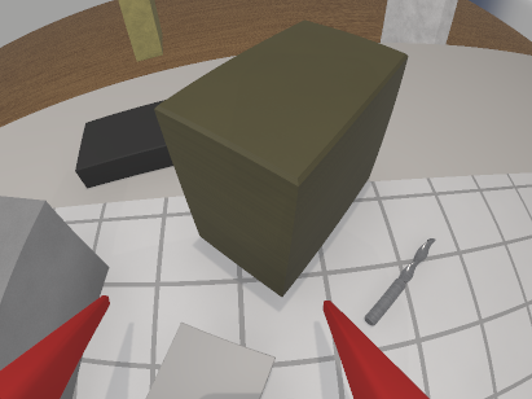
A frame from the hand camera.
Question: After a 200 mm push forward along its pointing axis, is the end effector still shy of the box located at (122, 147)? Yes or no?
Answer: No.

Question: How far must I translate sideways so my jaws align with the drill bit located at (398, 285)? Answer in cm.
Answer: Maybe 9.2 cm to the right.

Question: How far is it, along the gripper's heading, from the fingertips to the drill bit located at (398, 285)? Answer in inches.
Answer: 0.7 in from the fingertips.

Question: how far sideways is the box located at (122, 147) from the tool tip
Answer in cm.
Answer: About 6.9 cm to the left.

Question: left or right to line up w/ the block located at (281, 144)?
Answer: Right, no doubt.

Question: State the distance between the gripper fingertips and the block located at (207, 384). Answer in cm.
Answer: Distance is 3.4 cm.

